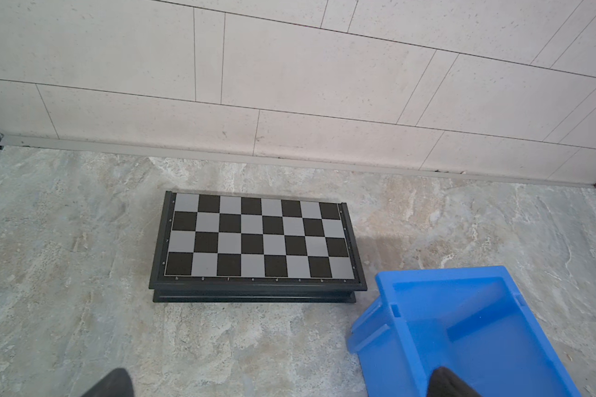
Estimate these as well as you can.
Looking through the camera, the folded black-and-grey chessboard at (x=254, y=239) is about 37.3 centimetres away.
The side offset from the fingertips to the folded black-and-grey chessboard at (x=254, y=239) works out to 3.7 centimetres left.
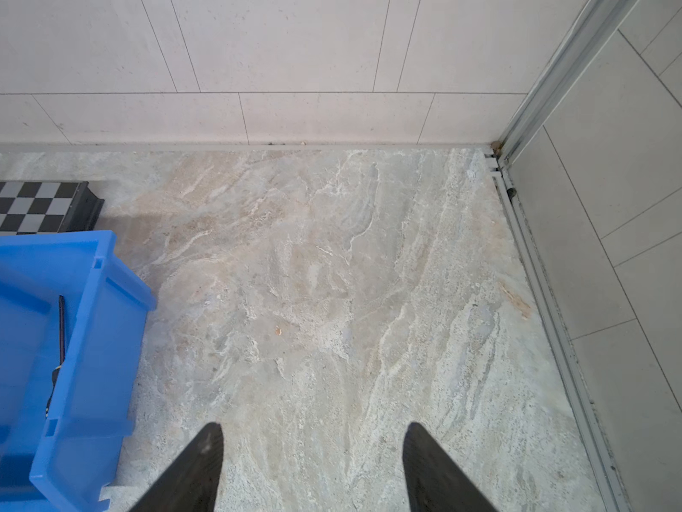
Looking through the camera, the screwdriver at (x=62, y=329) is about 35.7 centimetres away.
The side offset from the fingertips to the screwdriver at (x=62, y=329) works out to 31.5 centimetres left.
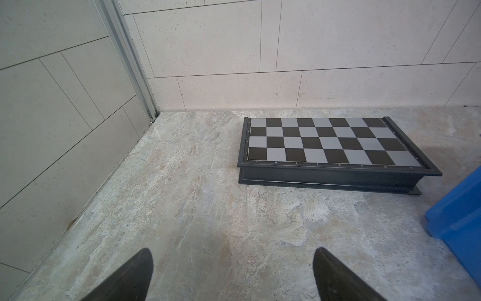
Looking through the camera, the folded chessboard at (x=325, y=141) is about 25.8 centimetres away.
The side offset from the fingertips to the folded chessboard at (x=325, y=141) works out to 13.8 centimetres right.
